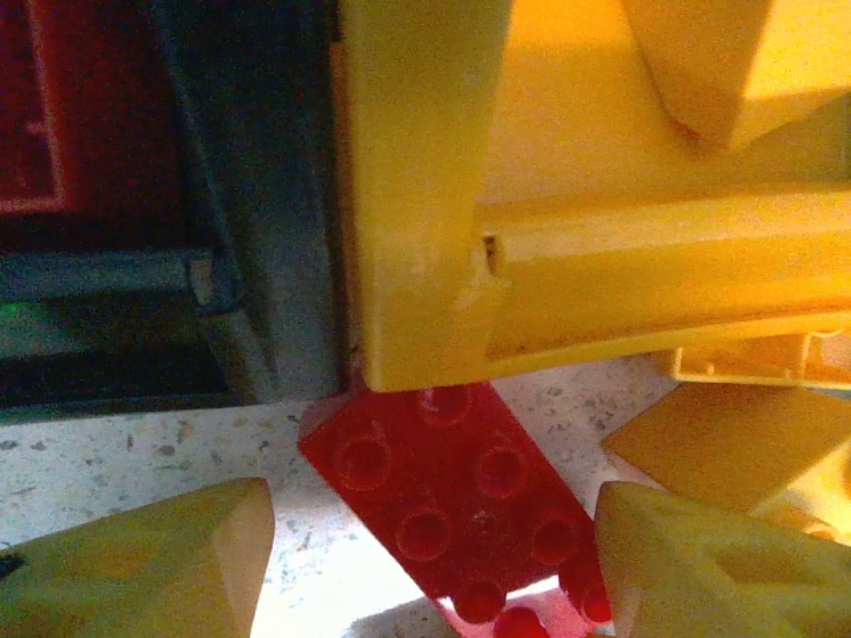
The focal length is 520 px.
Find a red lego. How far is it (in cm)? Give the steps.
Pixel: (452, 492)
Endpoints: (386, 548), (523, 429)
Size in pixels = √((523 − 386)² + (548 − 429)²) = 181 px
True size ≈ 3.0 cm
Depth = focal length × true size ÷ size in pixels = 520 × 3.0 ÷ 181 = 8.6 cm
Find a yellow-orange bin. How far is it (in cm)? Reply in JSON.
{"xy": [412, 200], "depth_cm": 4.2}
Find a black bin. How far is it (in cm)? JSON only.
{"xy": [107, 200], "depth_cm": 5.7}
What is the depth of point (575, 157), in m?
0.100
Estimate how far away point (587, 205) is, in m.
0.061
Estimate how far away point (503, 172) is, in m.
0.098
